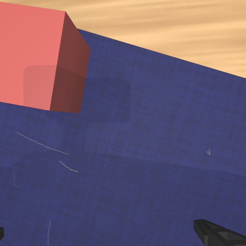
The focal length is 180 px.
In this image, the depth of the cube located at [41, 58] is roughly 3 inches.
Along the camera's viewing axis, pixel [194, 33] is 4 inches out.
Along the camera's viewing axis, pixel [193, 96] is 4 inches out.
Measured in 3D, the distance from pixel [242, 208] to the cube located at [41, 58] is 5 inches.
